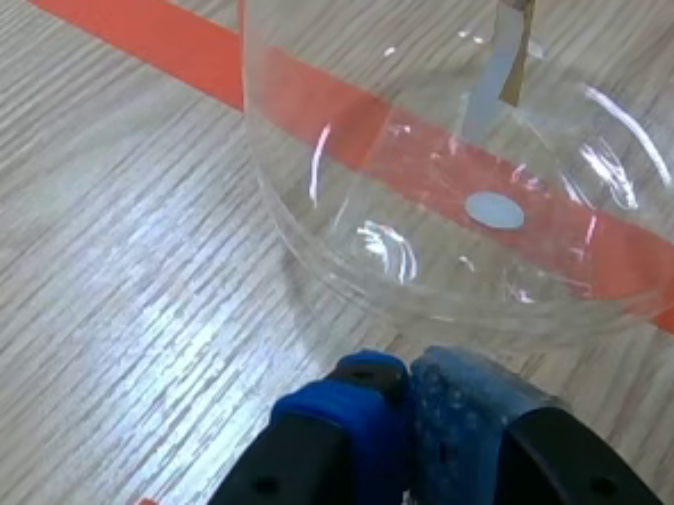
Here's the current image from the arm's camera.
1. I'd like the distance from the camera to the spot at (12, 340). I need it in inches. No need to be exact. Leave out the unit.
7
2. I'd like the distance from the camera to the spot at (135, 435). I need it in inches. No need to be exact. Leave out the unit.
6
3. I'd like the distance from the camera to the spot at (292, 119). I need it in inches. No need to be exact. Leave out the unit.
8
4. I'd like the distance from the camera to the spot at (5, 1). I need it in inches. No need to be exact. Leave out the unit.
9
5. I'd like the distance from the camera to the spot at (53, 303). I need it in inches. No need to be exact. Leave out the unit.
7
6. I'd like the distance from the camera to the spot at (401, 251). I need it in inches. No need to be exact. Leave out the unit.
7
